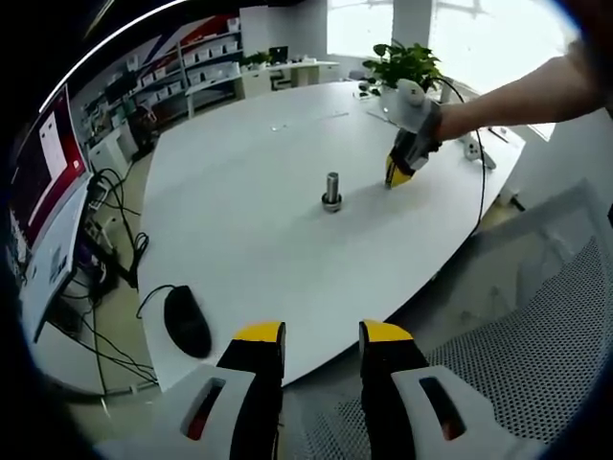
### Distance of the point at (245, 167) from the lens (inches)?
The depth of the point at (245, 167) is 17.7 in.

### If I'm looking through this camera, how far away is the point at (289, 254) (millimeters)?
The camera is separated from the point at (289, 254) by 302 mm.

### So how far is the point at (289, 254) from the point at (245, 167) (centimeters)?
The direct distance between the point at (289, 254) and the point at (245, 167) works out to 27.4 cm.

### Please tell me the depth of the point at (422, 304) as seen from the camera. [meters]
Measured from the camera, the point at (422, 304) is 0.261 m away.

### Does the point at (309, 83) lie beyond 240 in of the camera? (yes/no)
no

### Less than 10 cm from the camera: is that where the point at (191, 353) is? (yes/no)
no

